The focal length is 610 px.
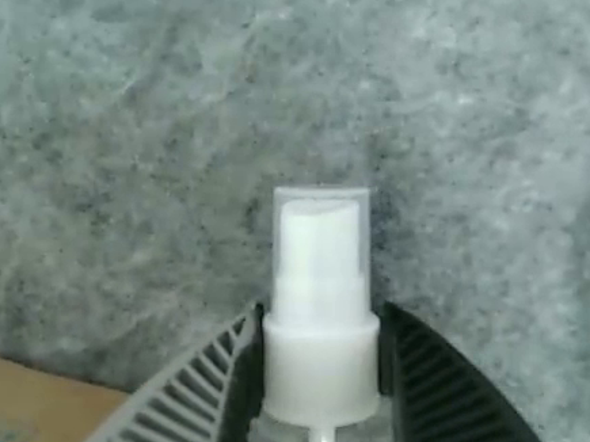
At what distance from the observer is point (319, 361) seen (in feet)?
0.369

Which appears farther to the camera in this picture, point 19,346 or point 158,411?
point 19,346

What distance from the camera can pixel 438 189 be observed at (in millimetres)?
121

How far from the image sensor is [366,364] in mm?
114

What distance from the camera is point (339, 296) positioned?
113 mm

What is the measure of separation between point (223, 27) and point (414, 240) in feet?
0.183

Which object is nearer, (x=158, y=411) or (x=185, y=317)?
(x=158, y=411)

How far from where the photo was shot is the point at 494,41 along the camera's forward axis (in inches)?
4.41

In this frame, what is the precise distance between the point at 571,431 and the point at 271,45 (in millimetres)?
102

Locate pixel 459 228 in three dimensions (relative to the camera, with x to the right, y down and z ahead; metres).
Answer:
(0.033, 0.001, 0.122)

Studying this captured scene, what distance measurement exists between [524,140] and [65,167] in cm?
9.4

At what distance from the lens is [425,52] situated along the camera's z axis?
0.115 m

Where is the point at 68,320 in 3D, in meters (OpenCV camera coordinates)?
(-0.052, 0.023, 0.145)

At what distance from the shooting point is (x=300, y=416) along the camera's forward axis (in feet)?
0.378

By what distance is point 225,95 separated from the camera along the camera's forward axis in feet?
0.408

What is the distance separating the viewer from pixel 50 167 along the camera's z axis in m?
0.135

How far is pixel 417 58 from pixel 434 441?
69mm

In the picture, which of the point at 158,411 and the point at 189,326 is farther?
the point at 189,326

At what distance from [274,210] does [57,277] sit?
2.18 inches

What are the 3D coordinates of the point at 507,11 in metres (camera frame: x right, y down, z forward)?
(0.038, -0.037, 0.110)

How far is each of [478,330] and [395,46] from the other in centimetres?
6.0
